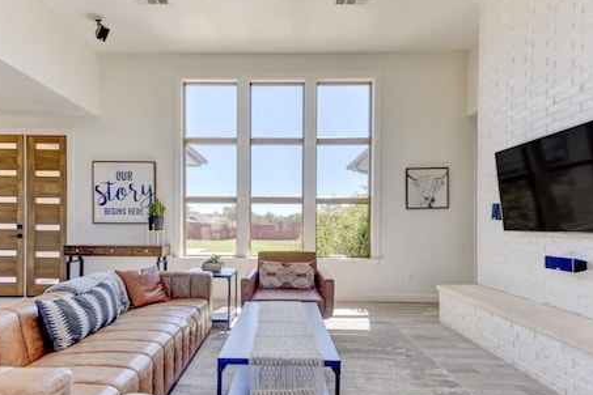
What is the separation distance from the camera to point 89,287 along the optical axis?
9.46 ft

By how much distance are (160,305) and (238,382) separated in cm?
130

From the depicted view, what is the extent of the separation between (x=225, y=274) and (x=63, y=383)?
3032 millimetres

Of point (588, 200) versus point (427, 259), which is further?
point (427, 259)

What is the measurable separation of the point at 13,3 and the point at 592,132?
522 cm

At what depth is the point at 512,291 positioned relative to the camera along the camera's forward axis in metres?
3.78

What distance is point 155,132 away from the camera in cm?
594

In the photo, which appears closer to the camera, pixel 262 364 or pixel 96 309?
pixel 262 364

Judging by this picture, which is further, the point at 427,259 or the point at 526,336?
the point at 427,259

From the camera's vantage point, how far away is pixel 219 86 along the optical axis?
6.08m

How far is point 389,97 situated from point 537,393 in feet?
14.1

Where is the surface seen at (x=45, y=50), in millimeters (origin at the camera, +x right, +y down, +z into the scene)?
(-2845, -1649, 4580)

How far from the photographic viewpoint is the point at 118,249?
5.31 m

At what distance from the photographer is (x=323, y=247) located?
584 cm

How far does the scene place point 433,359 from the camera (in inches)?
129

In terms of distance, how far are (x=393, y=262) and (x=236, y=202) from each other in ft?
8.18

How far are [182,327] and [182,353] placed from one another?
191 mm

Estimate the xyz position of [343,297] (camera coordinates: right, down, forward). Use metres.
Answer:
(0.69, 1.48, 5.68)

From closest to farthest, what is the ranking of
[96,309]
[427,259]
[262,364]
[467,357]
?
[262,364] → [96,309] → [467,357] → [427,259]

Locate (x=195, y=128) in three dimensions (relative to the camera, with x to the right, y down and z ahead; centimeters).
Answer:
(-153, -102, 604)

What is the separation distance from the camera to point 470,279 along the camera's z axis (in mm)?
5683

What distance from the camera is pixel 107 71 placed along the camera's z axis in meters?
5.96

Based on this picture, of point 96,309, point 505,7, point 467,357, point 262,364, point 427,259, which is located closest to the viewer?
point 262,364
